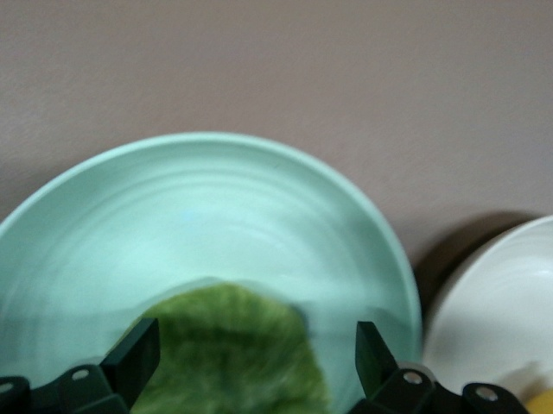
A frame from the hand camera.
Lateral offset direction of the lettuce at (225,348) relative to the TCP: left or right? left
